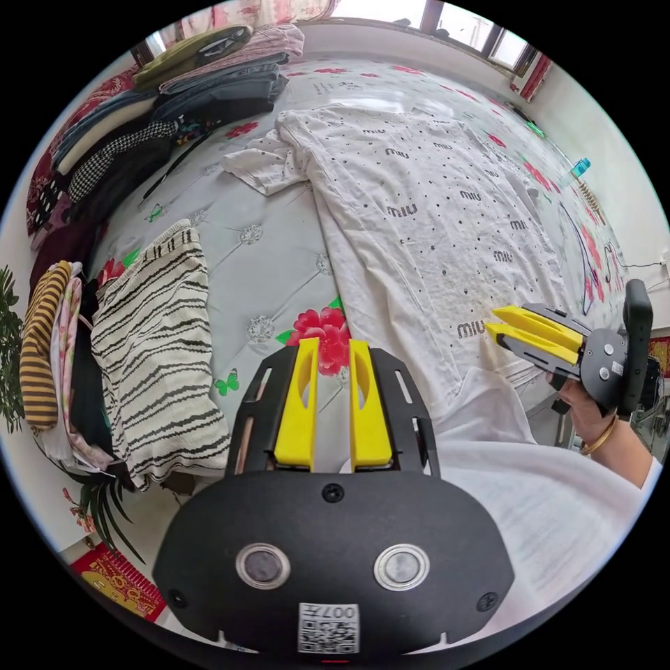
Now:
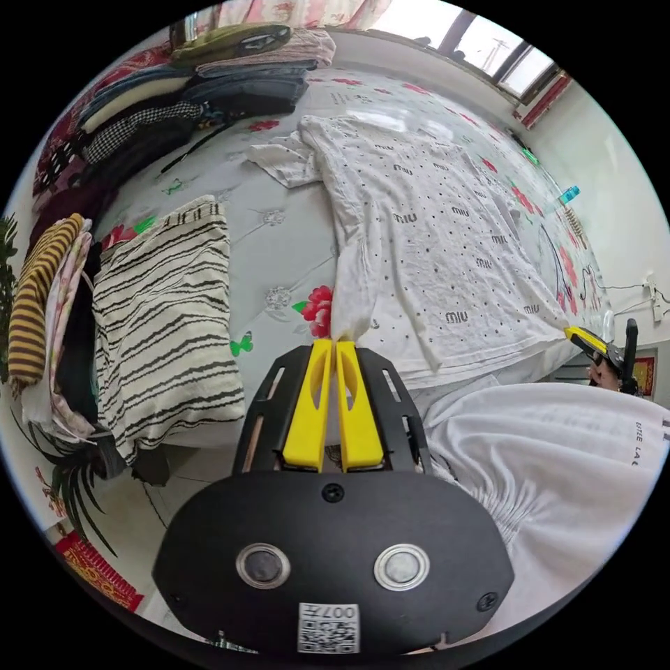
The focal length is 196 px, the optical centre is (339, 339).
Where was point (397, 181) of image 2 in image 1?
[390, 167]
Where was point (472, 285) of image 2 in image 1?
[489, 286]
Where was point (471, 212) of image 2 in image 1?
[483, 195]
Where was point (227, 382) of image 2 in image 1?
[207, 435]
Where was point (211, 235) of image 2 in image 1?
[186, 266]
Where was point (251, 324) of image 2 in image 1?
[236, 361]
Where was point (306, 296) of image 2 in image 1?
[291, 325]
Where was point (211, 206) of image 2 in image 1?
[183, 234]
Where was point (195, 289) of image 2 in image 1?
[173, 332]
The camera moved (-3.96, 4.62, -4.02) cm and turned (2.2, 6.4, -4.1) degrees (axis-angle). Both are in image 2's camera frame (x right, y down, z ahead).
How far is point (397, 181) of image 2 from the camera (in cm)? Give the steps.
In image 1: (390, 167)
Lens distortion: too large to triangulate
Depth by eye: about 31.9 cm
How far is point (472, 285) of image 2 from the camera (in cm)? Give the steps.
In image 1: (489, 286)
Lens distortion: too large to triangulate
Depth by eye: about 31.5 cm
